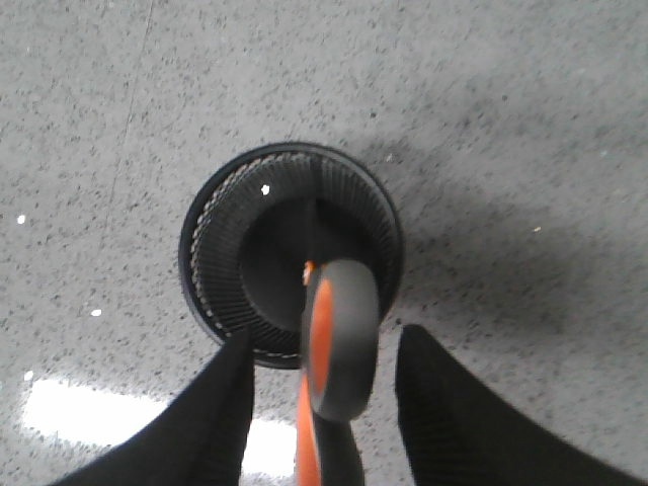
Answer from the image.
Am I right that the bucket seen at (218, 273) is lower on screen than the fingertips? No
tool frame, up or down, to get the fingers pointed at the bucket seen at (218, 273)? Down
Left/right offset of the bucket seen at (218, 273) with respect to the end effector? Left by 5 cm
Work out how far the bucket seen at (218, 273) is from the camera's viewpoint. Around 24 cm
